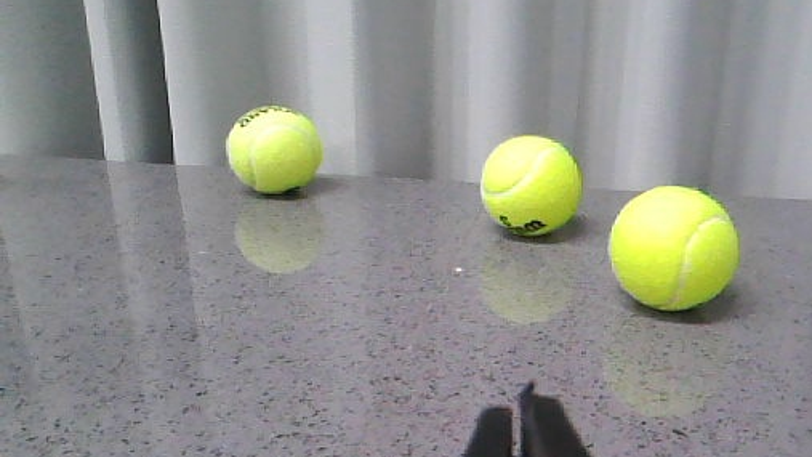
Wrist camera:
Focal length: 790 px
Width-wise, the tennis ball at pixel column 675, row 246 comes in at 65 mm.
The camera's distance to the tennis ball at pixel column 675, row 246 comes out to 395 mm.
